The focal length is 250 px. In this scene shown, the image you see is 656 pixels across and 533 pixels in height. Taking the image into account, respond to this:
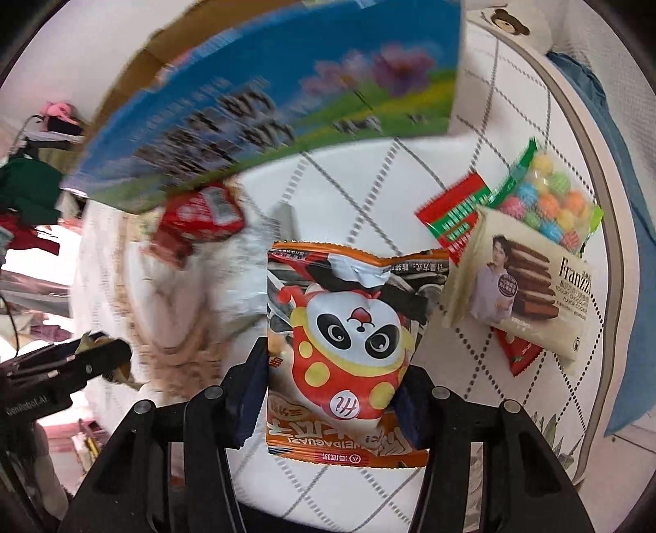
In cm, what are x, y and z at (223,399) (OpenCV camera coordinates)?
(-3.7, 4.4, 7.8)

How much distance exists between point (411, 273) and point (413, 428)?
0.06 metres

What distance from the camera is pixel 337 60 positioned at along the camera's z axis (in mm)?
94

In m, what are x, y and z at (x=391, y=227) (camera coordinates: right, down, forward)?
(0.041, -0.031, 0.155)

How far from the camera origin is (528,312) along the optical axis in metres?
0.12

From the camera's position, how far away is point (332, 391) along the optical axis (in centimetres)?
9.8

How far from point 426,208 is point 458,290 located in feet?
0.18

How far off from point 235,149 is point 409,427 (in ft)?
0.65

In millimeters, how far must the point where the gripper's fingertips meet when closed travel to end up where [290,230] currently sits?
86

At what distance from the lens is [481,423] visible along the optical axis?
63 millimetres

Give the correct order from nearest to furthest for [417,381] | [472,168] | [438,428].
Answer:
1. [438,428]
2. [417,381]
3. [472,168]

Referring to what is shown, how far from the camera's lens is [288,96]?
121 mm

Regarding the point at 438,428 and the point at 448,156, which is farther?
the point at 448,156

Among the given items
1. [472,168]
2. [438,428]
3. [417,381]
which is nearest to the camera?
[438,428]

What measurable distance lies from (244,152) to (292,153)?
0.04 m

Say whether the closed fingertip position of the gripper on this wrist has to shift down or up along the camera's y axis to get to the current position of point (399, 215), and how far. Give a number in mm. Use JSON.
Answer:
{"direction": "up", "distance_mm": 75}

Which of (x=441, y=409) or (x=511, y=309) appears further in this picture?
(x=511, y=309)

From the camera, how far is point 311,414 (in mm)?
100

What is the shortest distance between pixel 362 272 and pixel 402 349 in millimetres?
34

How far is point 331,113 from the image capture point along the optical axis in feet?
0.46

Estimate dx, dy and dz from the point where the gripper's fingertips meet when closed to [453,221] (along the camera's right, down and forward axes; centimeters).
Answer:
(8.0, -7.2, 1.7)

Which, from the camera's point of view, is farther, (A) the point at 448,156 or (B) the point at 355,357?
(A) the point at 448,156

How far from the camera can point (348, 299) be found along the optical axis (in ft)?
0.32

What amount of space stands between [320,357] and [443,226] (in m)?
0.11

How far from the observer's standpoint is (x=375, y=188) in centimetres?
16.0

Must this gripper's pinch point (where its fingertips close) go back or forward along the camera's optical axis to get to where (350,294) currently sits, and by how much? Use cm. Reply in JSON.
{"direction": "back", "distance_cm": 3.2}

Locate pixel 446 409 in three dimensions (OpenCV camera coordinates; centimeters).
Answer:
(4.0, 4.4, 6.9)
